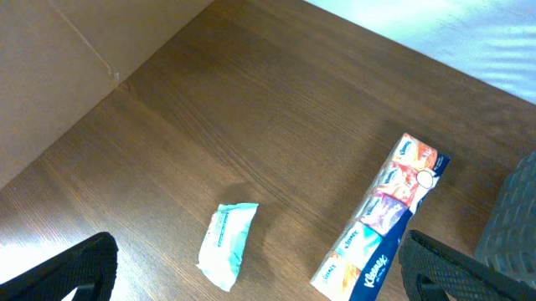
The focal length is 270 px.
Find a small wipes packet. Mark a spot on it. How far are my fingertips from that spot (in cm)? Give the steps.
Where the fingertips would meet: pixel (265, 247), depth ≈ 9.5 cm
Small wipes packet: pixel (224, 242), depth ≈ 38.7 cm
Forward = object depth − fingertip depth = 38.7 − 9.5 = 29.2 cm
Right of the fingertips ≈ -6.2 cm
Down from the fingertips ≈ 9.6 cm
Total distance = √(forward² + right² + down²) = √(29.2² + (-6.2)² + 9.6²) = 31.4 cm
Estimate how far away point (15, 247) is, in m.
0.45
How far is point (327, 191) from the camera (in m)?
0.45
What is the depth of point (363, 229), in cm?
36.6
